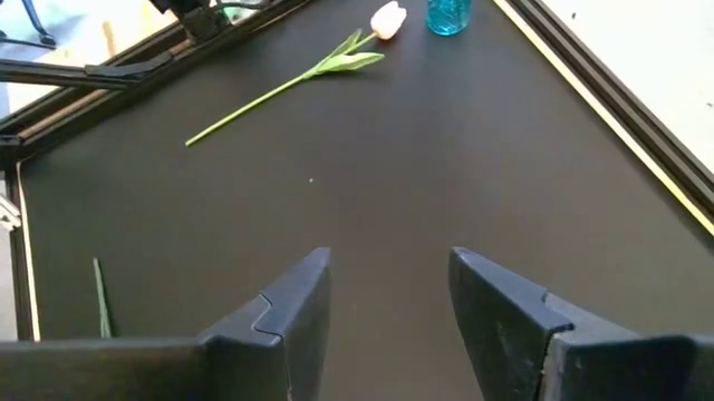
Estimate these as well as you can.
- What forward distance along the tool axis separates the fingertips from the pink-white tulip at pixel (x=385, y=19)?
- around 0.42 meters
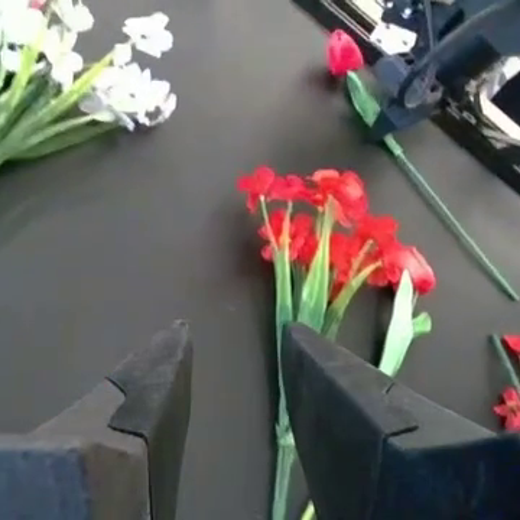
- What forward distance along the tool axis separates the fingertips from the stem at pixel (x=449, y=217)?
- around 0.36 meters
